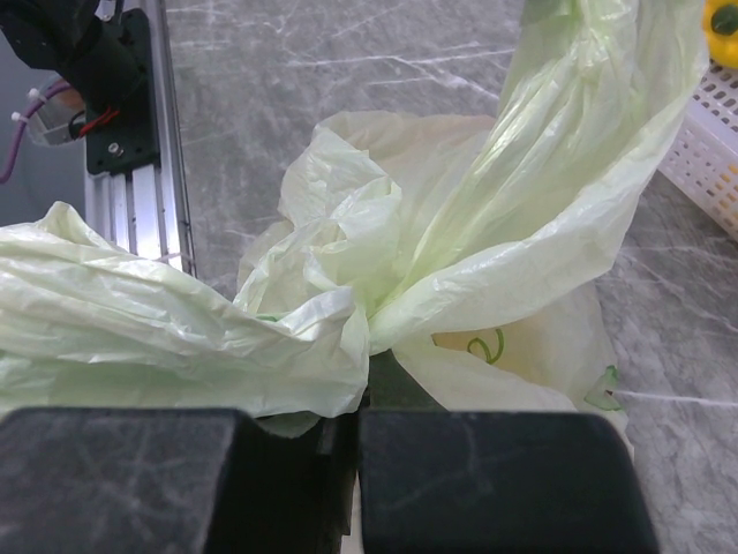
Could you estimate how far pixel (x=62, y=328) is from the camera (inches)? The depth is 3 in.
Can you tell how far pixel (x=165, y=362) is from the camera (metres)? Around 0.08 m.
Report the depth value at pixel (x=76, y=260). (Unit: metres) About 0.08 m.
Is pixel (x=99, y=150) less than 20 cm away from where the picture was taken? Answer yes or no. no
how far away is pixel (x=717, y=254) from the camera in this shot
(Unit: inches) I'd say 12 in.
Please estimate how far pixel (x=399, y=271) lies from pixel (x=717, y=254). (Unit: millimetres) Close to 315 mm.
